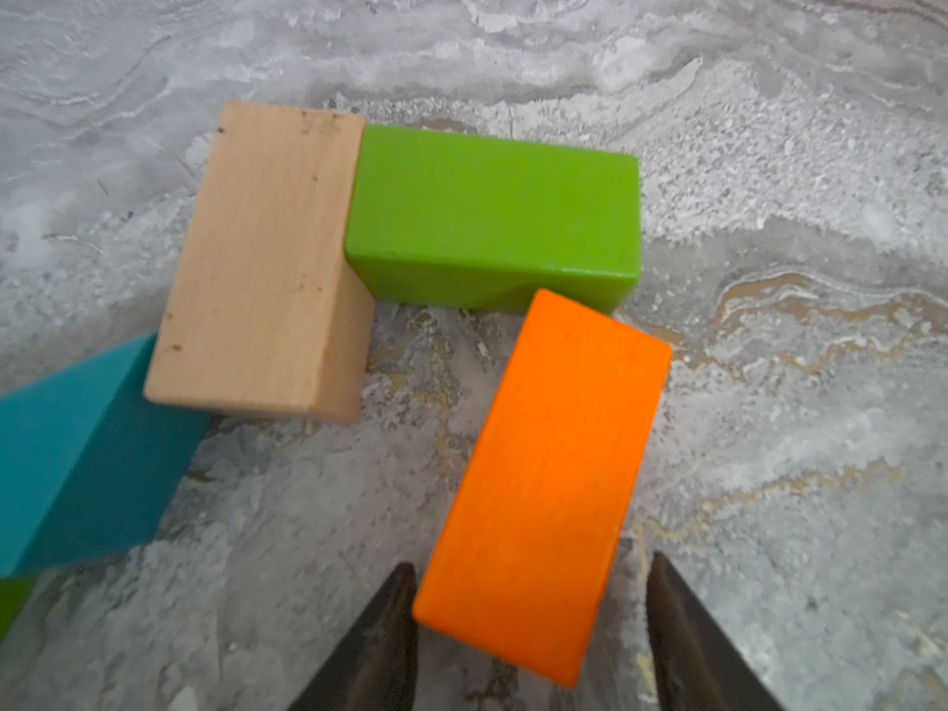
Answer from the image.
Shift needed to aim at the teal block @ (x=48, y=474), excluding any forward motion? (in cm) Roughly is fine. Number only. Count left and up as positive. Answer: [8, 4]
Closer to the TCP: the green brick @ (x=480, y=221) or the orange block @ (x=515, y=581)? Answer: orange block
Would the jaws have to travel up or down in the wrist-cam image to be aimed directly at the tan block @ (x=262, y=346)? Answer: up
Side of the tan block @ (x=262, y=346) with respect to the end effector: left or right? Answer: left
